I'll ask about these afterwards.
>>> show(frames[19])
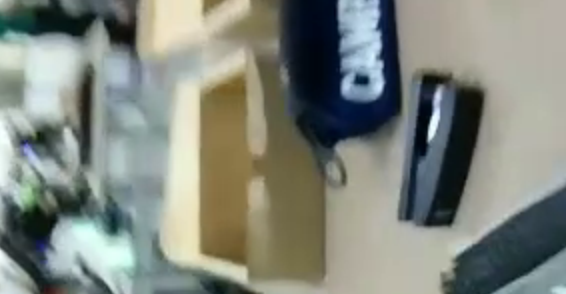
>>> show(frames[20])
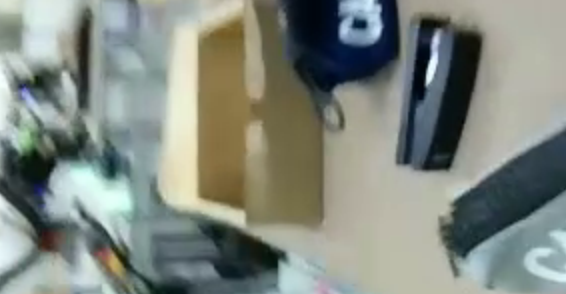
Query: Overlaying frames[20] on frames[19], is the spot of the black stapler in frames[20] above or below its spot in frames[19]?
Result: above
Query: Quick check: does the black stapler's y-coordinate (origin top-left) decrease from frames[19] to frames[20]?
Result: yes
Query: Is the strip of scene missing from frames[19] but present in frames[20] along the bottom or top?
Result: bottom
